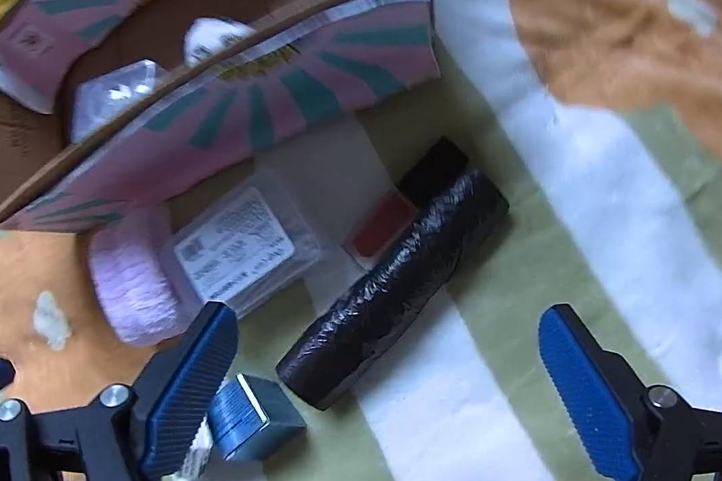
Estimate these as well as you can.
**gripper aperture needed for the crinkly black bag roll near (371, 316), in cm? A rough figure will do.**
3 centimeters

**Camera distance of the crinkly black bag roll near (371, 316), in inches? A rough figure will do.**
8 inches

